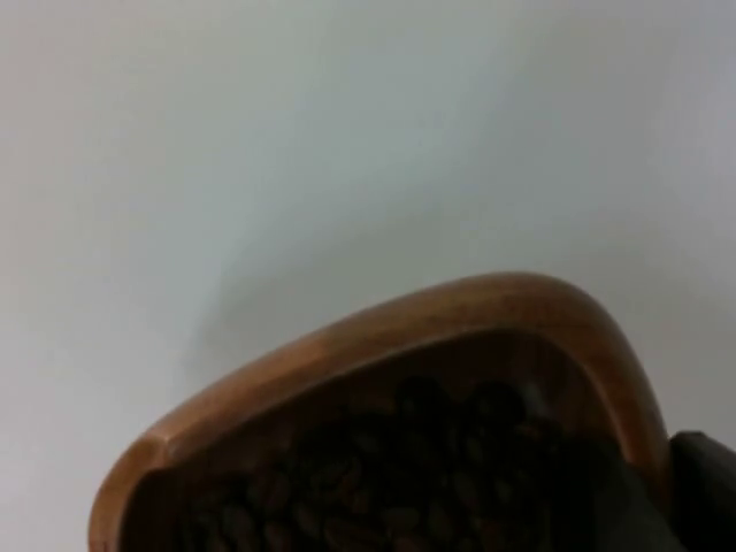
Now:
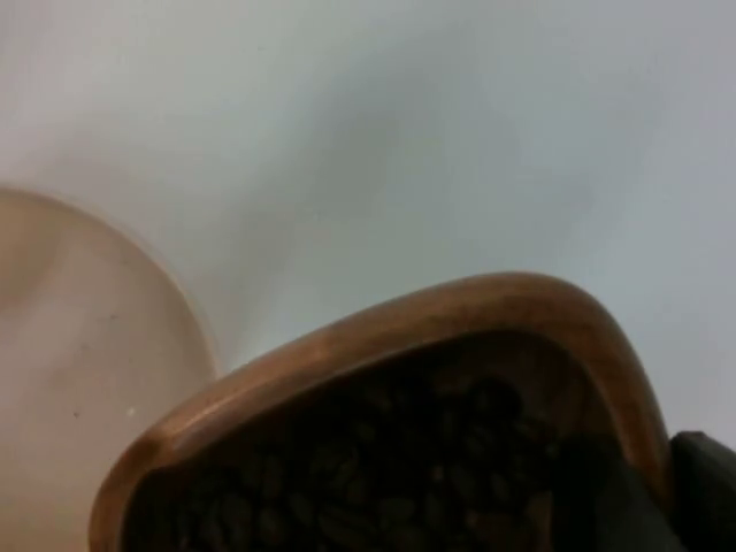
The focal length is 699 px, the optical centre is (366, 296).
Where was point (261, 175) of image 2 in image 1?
out of view
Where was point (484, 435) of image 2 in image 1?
moved
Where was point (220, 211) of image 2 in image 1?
out of view
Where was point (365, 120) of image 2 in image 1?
out of view
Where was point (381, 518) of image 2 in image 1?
moved
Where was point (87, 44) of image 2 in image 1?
out of view
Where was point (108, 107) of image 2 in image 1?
out of view
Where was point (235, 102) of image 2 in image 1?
out of view
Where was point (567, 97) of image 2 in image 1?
out of view
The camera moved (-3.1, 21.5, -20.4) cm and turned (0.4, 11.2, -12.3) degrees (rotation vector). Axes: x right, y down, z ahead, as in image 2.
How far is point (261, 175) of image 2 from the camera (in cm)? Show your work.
Same point in image 1: out of view, so can't triangulate
Depth ~ 34.9 cm
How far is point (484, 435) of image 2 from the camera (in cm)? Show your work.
Same point in image 1: it moved, so can't triangulate
Depth ~ 12.7 cm
